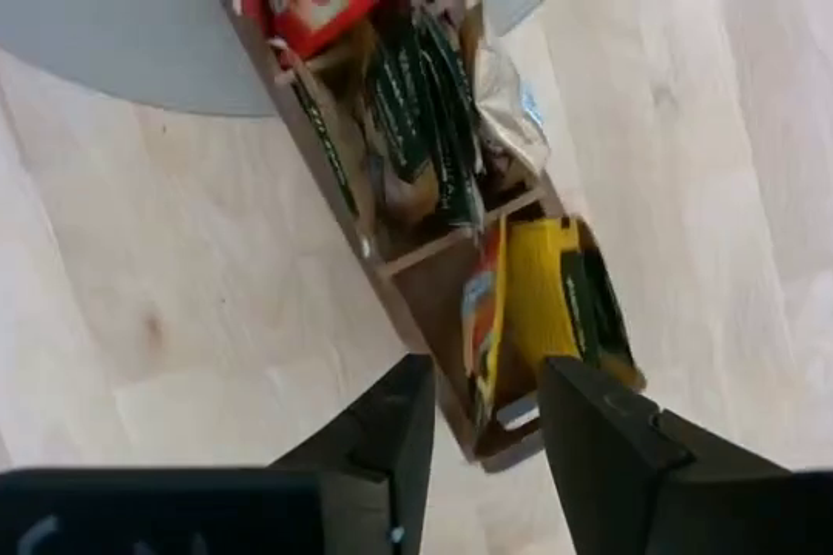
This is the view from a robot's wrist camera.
How far must I translate sideways so my jaws align with the orange-yellow sachets at pixel (551, 315) in cm? Reply in plain English.
=> About 2.5 centimeters right, I think.
What is the depth gap between the gripper fingertips and the orange-yellow sachets at pixel (551, 315), along the approach direction only in cm? Reply in plain English.
=> The orange-yellow sachets at pixel (551, 315): 4.7 centimeters.
